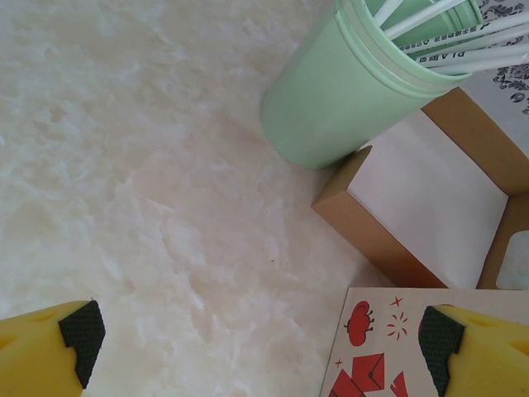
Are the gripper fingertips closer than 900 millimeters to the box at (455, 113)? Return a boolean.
True
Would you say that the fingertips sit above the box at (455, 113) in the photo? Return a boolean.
False
